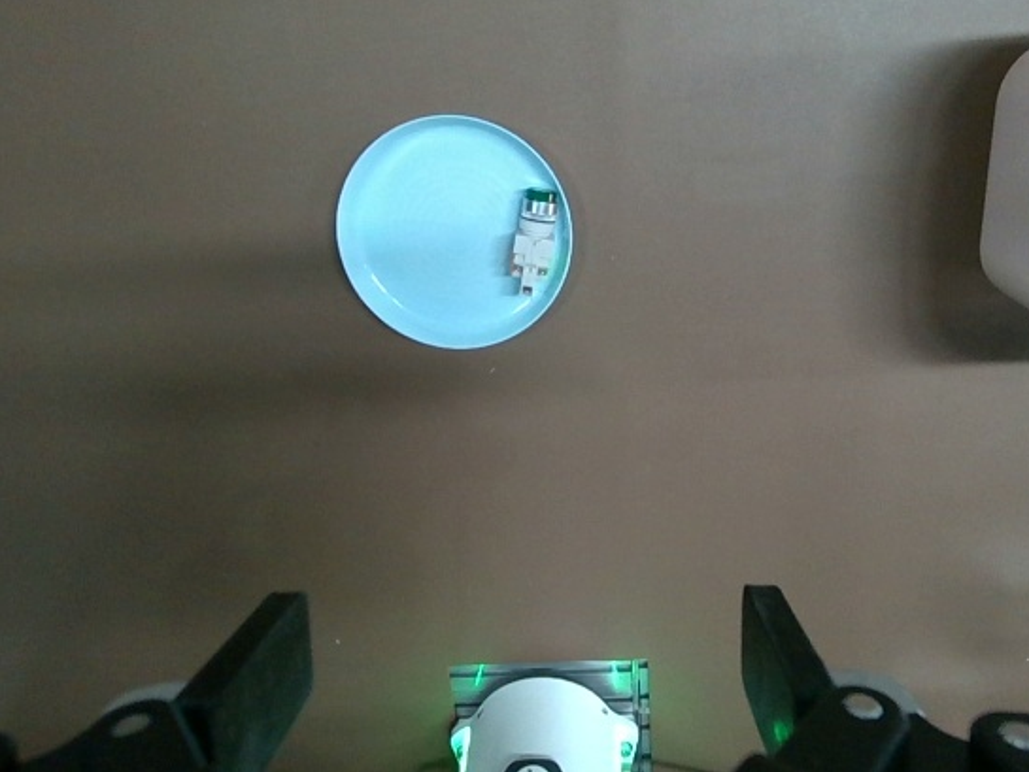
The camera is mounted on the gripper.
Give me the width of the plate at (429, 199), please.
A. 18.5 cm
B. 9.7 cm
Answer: A
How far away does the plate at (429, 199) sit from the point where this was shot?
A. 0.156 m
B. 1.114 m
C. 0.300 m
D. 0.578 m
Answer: D
